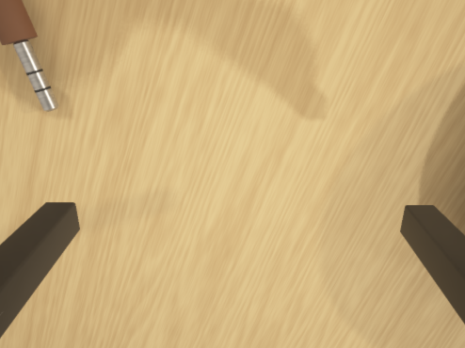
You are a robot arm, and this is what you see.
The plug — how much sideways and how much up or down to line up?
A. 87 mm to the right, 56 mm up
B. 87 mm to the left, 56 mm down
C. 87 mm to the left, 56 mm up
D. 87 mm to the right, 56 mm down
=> C.
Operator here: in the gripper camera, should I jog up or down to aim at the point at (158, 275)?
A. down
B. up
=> A.
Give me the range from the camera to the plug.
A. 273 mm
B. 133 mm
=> B.
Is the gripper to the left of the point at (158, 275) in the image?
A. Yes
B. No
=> B.
